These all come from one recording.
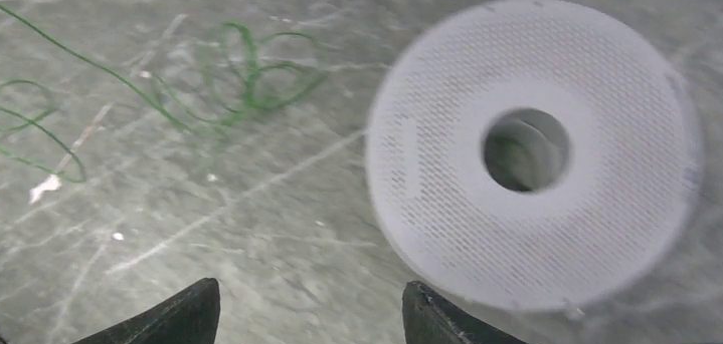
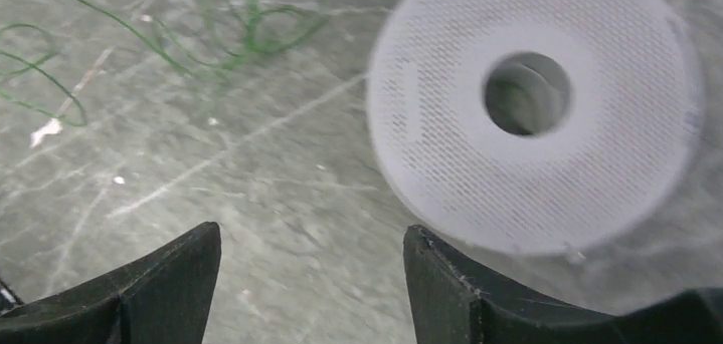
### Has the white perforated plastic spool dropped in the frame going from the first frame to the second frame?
No

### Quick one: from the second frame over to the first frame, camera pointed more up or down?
Up

